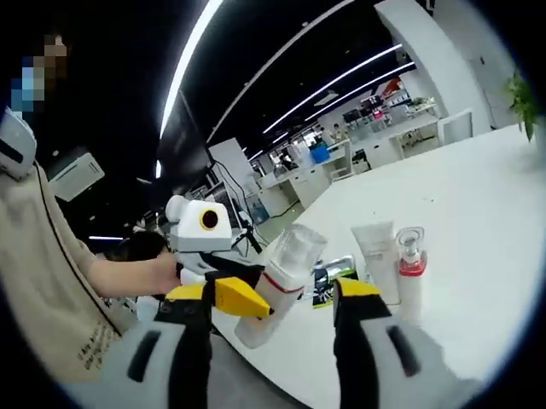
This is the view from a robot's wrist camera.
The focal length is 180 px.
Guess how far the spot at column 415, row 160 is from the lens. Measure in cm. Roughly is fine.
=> 73 centimeters
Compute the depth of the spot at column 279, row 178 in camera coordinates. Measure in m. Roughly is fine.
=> 3.96 meters
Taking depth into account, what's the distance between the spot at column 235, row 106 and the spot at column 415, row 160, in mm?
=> 3748 millimeters
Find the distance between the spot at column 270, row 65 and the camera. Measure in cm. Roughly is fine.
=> 234 centimeters
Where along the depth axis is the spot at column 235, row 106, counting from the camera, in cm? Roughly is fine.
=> 352 centimeters
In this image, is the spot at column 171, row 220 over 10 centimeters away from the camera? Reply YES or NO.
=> YES
